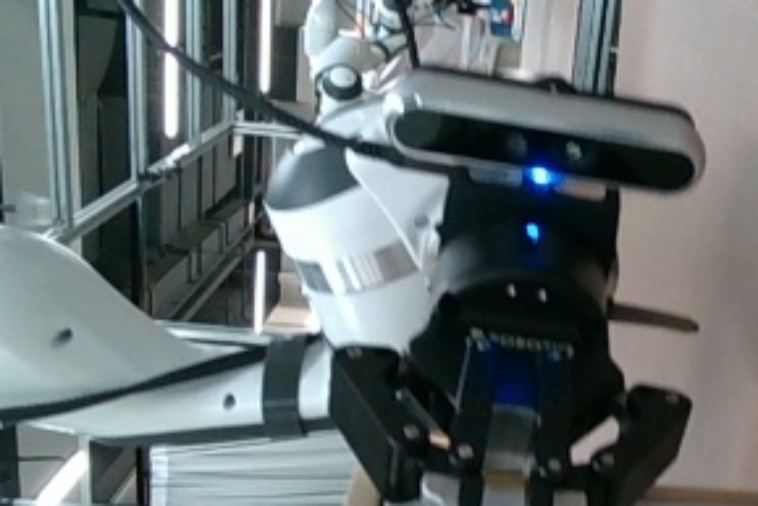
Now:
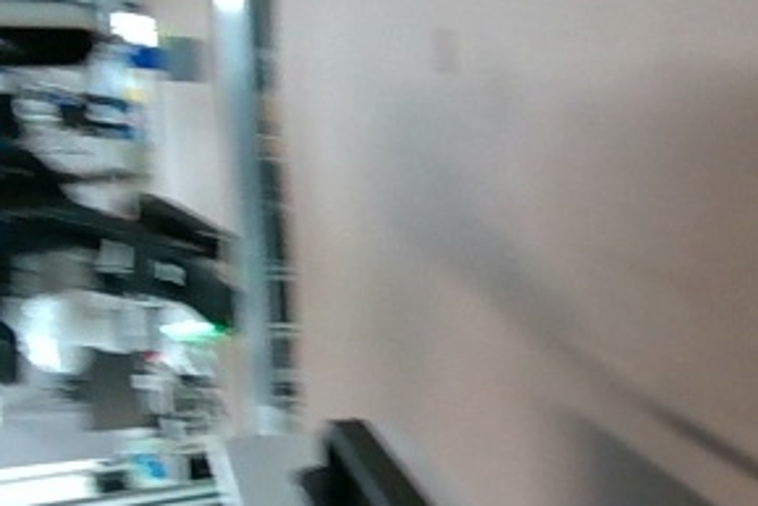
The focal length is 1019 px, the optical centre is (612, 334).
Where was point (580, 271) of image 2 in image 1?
out of view
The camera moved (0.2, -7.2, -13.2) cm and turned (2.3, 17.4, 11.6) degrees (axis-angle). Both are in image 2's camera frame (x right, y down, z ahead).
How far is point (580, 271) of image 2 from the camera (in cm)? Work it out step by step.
Same point in image 1: out of view, so can't triangulate
Depth by eye ≈ 53.5 cm
